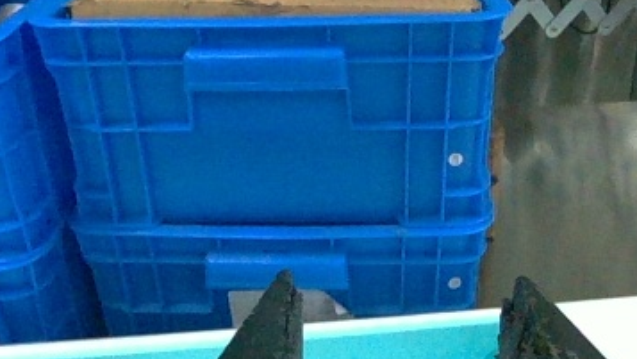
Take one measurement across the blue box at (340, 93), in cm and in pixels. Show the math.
Physical size ≈ 29.5 cm
Endpoints: (73, 147), (495, 62)
Apparent size = sqrt((495 - 73)^2 + (147 - 62)^2) = 430 px
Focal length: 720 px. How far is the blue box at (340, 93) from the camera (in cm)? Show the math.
Distance from the camera = focal length * physical size / apparent size = 720 * 29.5 / 430 = 49.4 cm
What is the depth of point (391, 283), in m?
0.541
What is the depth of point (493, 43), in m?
0.465
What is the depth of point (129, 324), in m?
0.562
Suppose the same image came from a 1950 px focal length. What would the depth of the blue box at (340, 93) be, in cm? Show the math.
Distance from the camera = focal length * physical size / apparent size = 1950 * 29.5 / 430 = 133.8 cm
